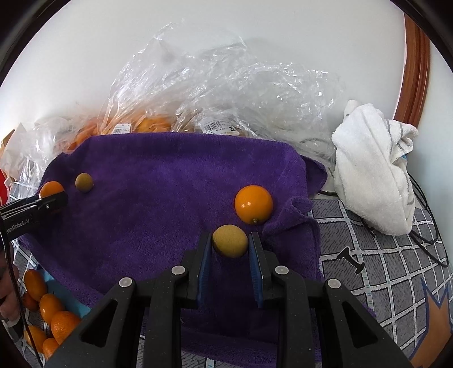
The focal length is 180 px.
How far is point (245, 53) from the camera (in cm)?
23.3
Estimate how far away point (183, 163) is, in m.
0.215
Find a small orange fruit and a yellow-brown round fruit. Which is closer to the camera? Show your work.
Small orange fruit: at (254, 206), depth ≈ 14.0 cm
Yellow-brown round fruit: at (230, 240), depth ≈ 10.9 cm
Compare the depths: 10.9 < 14.0
Closer to the camera: yellow-brown round fruit
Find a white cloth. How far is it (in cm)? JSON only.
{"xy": [373, 185], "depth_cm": 13.3}
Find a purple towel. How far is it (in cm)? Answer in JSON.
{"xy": [162, 188], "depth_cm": 18.4}
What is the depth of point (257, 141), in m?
0.200
